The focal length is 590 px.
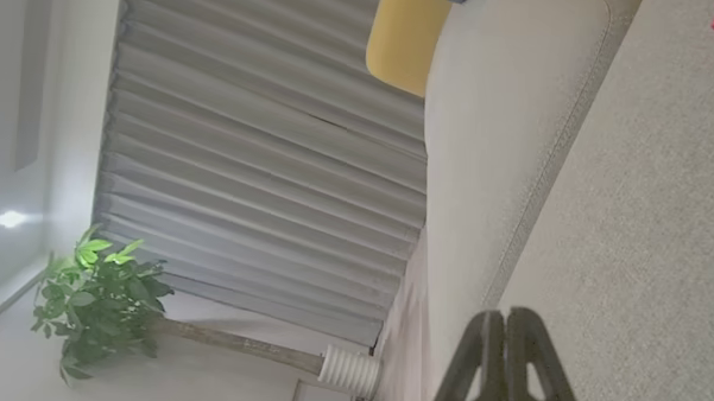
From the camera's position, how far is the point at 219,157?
13.555ft

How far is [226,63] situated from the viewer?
3944 millimetres

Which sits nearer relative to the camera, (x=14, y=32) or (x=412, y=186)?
(x=14, y=32)

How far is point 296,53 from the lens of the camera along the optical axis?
12.707ft

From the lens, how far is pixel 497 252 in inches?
26.58

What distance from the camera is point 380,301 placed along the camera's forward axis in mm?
4361

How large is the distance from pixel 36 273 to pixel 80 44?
1.484 metres

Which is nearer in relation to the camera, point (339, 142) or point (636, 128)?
point (636, 128)

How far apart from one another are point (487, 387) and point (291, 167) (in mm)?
4057

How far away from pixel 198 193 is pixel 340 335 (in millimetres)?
1388

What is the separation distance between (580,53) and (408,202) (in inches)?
137.07

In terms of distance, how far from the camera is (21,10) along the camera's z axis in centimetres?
358.7

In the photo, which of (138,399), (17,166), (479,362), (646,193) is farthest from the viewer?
(17,166)

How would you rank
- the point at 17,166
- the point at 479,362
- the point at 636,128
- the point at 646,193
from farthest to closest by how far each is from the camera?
the point at 17,166, the point at 636,128, the point at 646,193, the point at 479,362

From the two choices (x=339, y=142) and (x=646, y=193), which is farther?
(x=339, y=142)

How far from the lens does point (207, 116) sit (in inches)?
159.87

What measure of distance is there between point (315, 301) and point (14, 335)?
1.748 m

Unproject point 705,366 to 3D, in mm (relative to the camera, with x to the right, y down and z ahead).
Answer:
(121, 57, 181)

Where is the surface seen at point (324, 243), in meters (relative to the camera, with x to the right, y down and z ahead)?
(-0.213, 0.308, 4.255)

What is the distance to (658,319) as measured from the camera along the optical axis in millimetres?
216

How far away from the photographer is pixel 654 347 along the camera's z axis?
0.699 feet

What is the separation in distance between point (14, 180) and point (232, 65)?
1.431 m

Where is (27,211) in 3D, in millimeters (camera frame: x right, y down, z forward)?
(-2019, 98, 4231)
